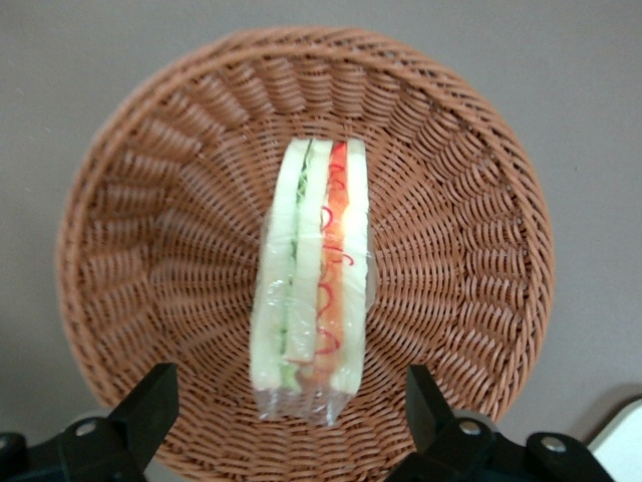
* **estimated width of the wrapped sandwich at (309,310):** 5.0 cm
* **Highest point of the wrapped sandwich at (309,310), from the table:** 13.4 cm
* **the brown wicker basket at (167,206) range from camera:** 26.2 cm
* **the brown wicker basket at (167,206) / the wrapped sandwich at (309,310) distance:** 14.7 cm
